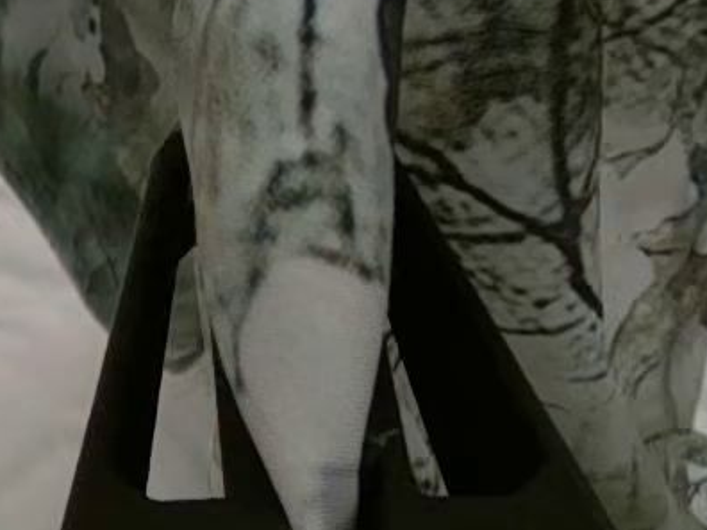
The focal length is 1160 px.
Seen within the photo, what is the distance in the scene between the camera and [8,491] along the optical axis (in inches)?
18.74

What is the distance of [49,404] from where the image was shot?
503 millimetres

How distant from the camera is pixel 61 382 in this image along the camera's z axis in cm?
50.9

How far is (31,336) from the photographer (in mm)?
521

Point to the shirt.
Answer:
[309,132]
